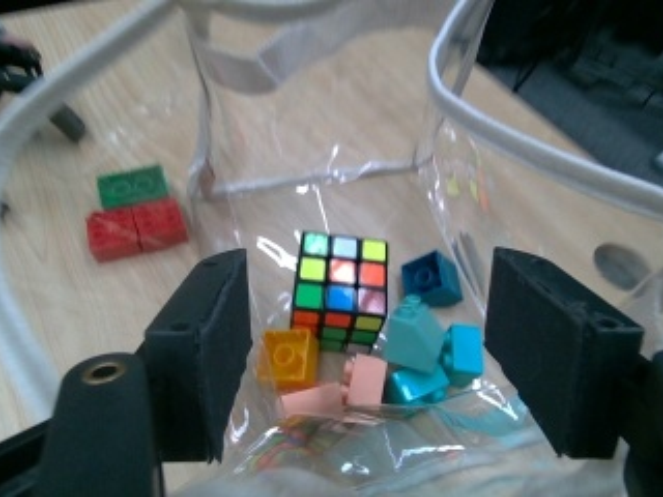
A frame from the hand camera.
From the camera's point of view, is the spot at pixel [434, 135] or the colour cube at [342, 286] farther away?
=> the spot at pixel [434, 135]
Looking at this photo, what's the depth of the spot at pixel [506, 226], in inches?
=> 15.3 in
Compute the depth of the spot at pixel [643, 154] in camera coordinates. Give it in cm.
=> 149.5 cm
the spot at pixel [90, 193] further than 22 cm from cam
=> yes
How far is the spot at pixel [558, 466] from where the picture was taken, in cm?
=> 27.8 cm
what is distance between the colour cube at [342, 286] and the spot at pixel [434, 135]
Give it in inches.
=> 9.2 in
